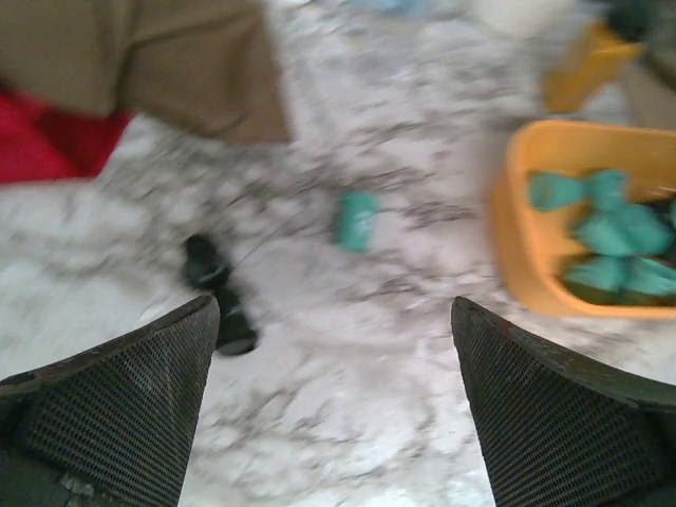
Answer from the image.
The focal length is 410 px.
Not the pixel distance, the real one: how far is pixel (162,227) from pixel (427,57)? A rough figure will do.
Straight line: 32 centimeters.
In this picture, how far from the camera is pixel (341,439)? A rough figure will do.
The camera is 29 centimeters from pixel (341,439).
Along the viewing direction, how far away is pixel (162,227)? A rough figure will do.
32 centimeters from the camera.
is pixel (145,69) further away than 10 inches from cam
Yes.
